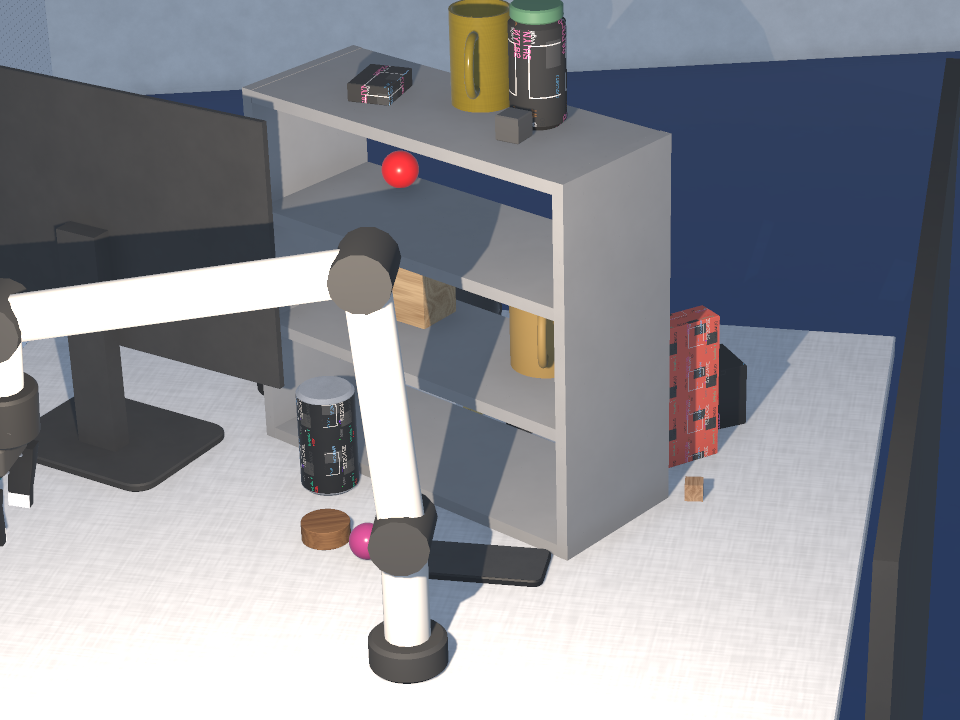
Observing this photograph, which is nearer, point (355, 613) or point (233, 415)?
point (355, 613)

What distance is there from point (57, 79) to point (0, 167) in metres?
0.16

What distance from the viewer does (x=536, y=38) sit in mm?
2592

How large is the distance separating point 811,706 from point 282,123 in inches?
35.25

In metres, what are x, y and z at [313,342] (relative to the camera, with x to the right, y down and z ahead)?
(-0.188, -0.020, 2.857)

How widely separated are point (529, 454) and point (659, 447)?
180 mm

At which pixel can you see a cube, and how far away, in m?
(513,125), 2.601 m

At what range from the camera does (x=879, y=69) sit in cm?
612.1

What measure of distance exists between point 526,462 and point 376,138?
0.43 m

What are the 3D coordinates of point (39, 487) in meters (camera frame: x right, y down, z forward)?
(-0.501, 0.145, 2.874)

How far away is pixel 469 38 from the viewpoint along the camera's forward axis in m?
2.64

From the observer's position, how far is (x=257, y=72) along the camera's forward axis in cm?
609.5

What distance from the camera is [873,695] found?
2032 mm

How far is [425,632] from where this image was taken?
2.49m

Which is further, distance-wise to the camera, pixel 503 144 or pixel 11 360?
pixel 503 144

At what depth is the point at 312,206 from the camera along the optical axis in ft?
9.30

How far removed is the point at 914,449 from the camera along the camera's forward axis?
2.17m

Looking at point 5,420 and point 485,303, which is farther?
point 485,303
